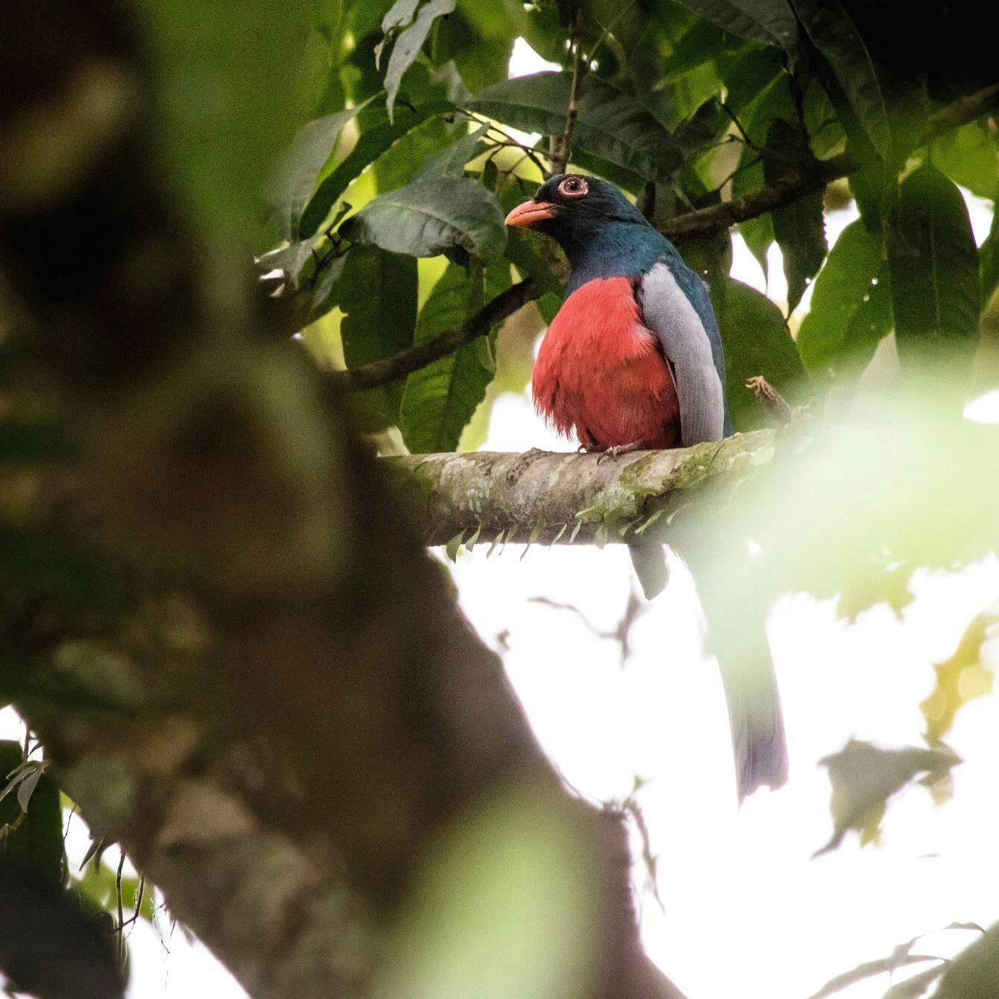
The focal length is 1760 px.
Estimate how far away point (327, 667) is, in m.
0.351
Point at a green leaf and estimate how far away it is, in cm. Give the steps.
Position in the image: (593, 119)
Edge pixels: (487, 88), (679, 154)
Apparent size = sqrt((679 - 487)**2 + (154 - 88)**2) = 203 px
Actual size ~ 8.2 cm
Depth = focal length * actual size / apparent size = 1760 * 8.2 / 203 = 71.1 cm
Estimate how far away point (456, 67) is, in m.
0.789
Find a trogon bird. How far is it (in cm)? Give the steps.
Position in the image: (644, 395)
Edge pixels: (572, 174), (770, 786)
Apparent size = sqrt((770 - 572)**2 + (786 - 174)**2) = 643 px
Actual size ~ 34.3 cm
Depth = focal length * actual size / apparent size = 1760 * 34.3 / 643 = 93.9 cm
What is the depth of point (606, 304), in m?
0.949
